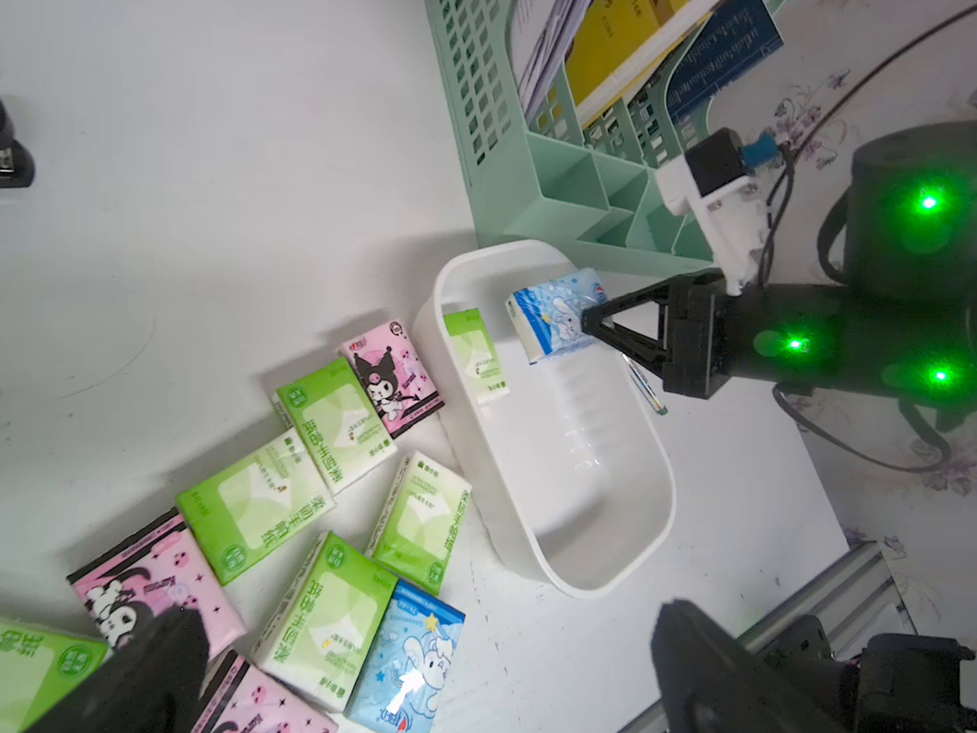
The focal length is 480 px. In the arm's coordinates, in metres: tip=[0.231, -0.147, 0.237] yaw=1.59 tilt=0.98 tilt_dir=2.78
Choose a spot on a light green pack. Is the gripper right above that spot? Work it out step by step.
Light green pack: at (316, 640)
Where the gripper would land: (244, 593)
Gap right in the image ~ 0.037 m
Gap up in the image ~ -0.022 m
Image right, in the arm's axes = (cos(yaw), sin(yaw)) = (cos(1.59), sin(1.59)) = (-0.019, 1.000)
Image up, in the arm's axes = (-sin(yaw), cos(yaw)) = (-1.000, -0.019)
Move = gap right * image right + gap up * image up = 0.037 * (-0.019, 1.000) + (-0.022) * (-1.000, -0.019) = (0.021, 0.037) m
Target = tip + move = (0.231, -0.147) + (0.021, 0.037) = (0.252, -0.110) m
Length of the move = sqrt(0.021**2 + 0.037**2) = 0.043 m
Lined up (within 0.02 m)? 0.043 >= 0.02, so no
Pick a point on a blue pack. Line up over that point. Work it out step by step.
Blue pack: at (410, 655)
Where the gripper would land: (244, 593)
Gap right in the image ~ 0.095 m
Gap up in the image ~ -0.032 m
Image right, in the arm's axes = (cos(yaw), sin(yaw)) = (cos(1.59), sin(1.59)) = (-0.019, 1.000)
Image up, in the arm's axes = (-sin(yaw), cos(yaw)) = (-1.000, -0.019)
Move = gap right * image right + gap up * image up = 0.095 * (-0.019, 1.000) + (-0.032) * (-1.000, -0.019) = (0.030, 0.096) m
Target = tip + move = (0.231, -0.147) + (0.030, 0.096) = (0.261, -0.051) m
Length of the move = sqrt(0.030**2 + 0.096**2) = 0.101 m
Lined up before moving (within 0.02 m)? 0.101 >= 0.02, so no
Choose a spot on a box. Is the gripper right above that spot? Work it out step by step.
Box: at (264, 498)
Where the gripper would land: (244, 593)
Gap right in the image ~ 0.000 m
Gap up in the image ~ 0.048 m
Image right, in the arm's axes = (cos(yaw), sin(yaw)) = (cos(1.59), sin(1.59)) = (-0.019, 1.000)
Image up, in the arm's axes = (-sin(yaw), cos(yaw)) = (-1.000, -0.019)
Move = gap right * image right + gap up * image up = 0.000 * (-0.019, 1.000) + 0.048 * (-1.000, -0.019) = (-0.048, -0.001) m
Target = tip + move = (0.231, -0.147) + (-0.048, -0.001) = (0.183, -0.148) m
Length of the move = sqrt((-0.048)**2 + (-0.001)**2) = 0.048 m
Lined up (within 0.02 m)? 0.048 >= 0.02, so no
